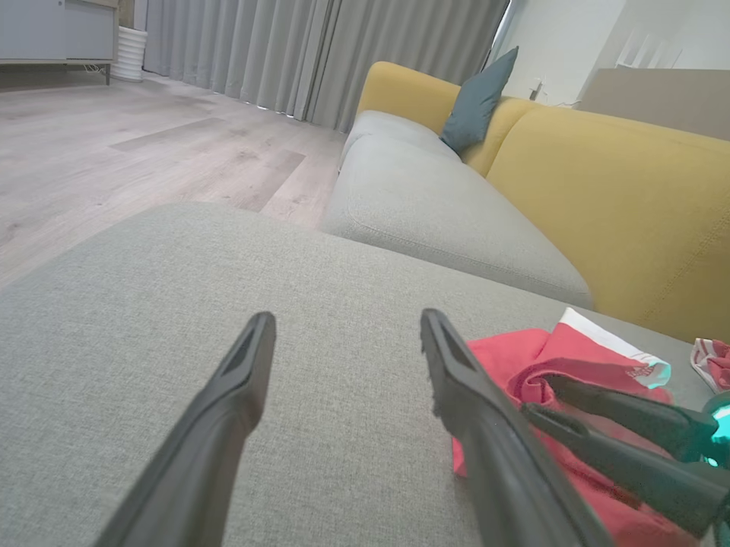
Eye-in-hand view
Is the surface at [10, 23] or is the surface at [340, 467] the farther one from the camera? Reply in plain English. Answer: The surface at [10, 23] is the more distant one.
what is distance of the surface at [604, 221] to the camera
Reply in plain English. Answer: I'd say 0.87 m.
please estimate depth for the surface at [31, 313]
Reply in plain English. Answer: 0.25 m from the camera.
From the camera's point of view, is the surface at [76, 26] more than 0.9 m away? Answer yes or no. Answer: yes
Let me know the depth of the surface at [320, 64]. Reply in plain English. Answer: 3.45 m.
